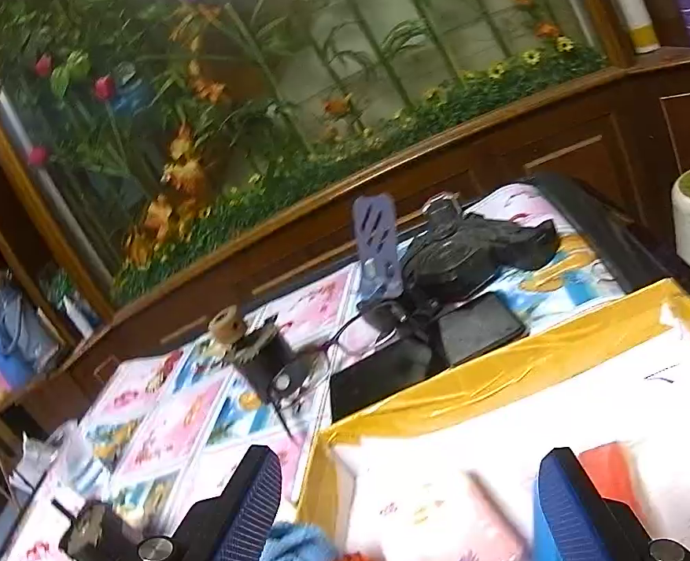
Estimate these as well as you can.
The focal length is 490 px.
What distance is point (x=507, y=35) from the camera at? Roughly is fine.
It's 116cm away.

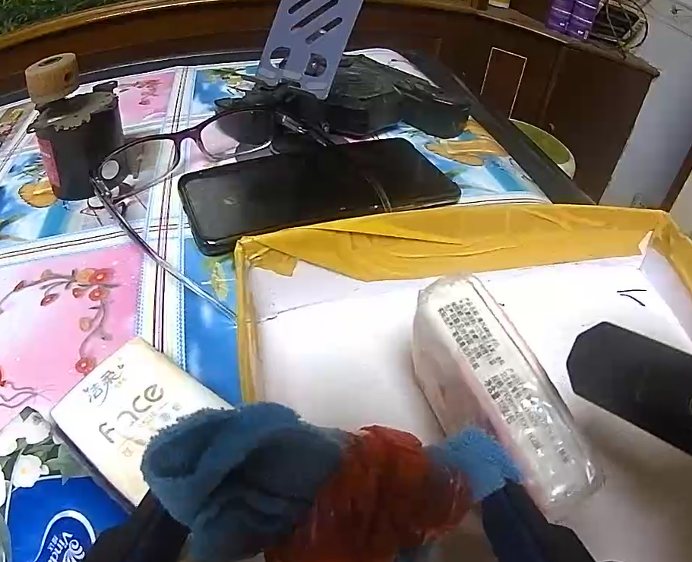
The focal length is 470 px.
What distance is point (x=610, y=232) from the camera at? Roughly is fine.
It's 22cm away.

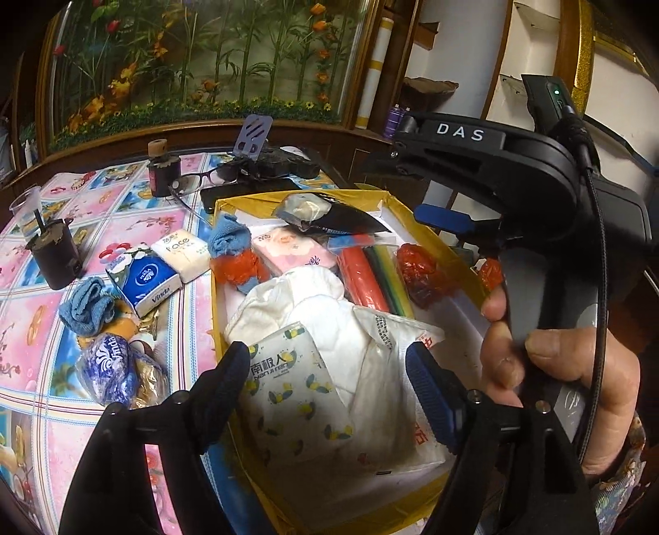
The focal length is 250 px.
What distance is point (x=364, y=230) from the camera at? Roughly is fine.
It's 28cm away.

